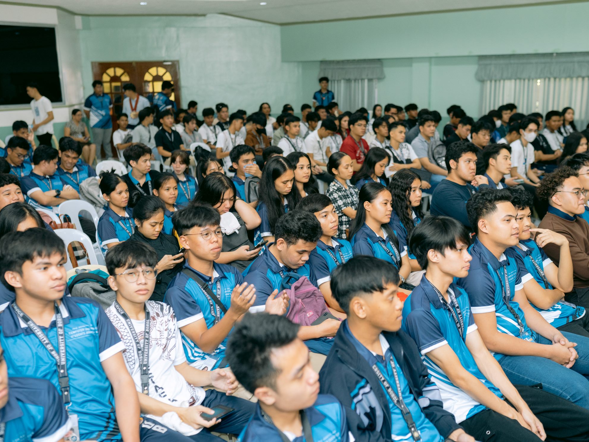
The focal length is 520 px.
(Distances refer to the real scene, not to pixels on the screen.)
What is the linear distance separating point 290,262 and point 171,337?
0.73 meters

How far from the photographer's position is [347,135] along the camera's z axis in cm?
844

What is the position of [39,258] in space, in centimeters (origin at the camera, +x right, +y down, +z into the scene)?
(-85, 13, 176)

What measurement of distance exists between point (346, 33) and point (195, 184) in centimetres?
816

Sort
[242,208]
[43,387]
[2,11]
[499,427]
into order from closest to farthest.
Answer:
[43,387]
[499,427]
[242,208]
[2,11]

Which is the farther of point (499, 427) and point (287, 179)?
point (287, 179)

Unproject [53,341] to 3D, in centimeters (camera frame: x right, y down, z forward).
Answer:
(-81, 40, 176)

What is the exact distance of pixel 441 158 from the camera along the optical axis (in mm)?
6596

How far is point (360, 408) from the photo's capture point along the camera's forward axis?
1.70 m

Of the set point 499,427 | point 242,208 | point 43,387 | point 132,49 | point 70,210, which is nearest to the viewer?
point 43,387

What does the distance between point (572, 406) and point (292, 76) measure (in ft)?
39.7

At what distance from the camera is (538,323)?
8.68ft

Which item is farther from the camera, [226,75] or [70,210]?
[226,75]

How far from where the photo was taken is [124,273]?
80.4 inches

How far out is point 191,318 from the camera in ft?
7.51

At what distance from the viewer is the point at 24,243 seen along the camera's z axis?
1.78 metres

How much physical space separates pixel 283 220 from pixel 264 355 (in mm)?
1227

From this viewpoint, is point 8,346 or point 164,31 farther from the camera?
point 164,31

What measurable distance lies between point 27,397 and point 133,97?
9.44 m

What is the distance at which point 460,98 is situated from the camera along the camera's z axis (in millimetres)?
11094

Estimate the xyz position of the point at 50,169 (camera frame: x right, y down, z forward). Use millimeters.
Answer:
(-2325, -491, 5019)

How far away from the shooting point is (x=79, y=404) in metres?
1.77

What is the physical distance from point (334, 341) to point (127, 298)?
2.71 feet
